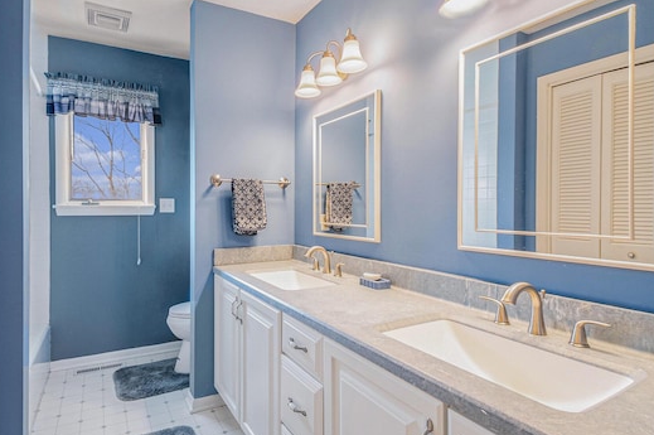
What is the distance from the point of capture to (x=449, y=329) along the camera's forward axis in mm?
1217

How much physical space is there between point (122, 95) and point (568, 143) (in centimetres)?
282

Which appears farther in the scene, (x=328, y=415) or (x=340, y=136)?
(x=340, y=136)

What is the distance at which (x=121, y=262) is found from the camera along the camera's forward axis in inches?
109

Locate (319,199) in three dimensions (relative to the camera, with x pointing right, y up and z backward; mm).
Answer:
(-52, 105, -2234)

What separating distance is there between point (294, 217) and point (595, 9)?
182cm

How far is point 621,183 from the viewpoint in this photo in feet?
3.30

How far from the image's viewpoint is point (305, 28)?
7.84ft

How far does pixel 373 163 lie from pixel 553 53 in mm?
839

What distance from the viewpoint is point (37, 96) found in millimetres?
2252

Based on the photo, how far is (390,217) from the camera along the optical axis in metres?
1.74

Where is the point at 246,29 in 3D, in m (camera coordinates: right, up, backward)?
(-0.52, 1.19, -2.34)

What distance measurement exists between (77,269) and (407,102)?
8.43 feet

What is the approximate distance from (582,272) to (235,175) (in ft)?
5.99

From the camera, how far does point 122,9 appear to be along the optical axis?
2.25 meters

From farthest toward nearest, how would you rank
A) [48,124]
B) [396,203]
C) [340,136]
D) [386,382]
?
[48,124]
[340,136]
[396,203]
[386,382]

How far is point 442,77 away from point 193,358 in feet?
6.62

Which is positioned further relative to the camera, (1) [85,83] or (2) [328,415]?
(1) [85,83]

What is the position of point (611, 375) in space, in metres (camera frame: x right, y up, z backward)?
(0.63, -0.35, -0.85)

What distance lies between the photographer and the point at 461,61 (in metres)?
1.40

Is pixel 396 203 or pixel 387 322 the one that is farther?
pixel 396 203

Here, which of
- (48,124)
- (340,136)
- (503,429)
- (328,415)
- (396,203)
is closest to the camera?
(503,429)

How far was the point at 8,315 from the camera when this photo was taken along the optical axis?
0.99 meters
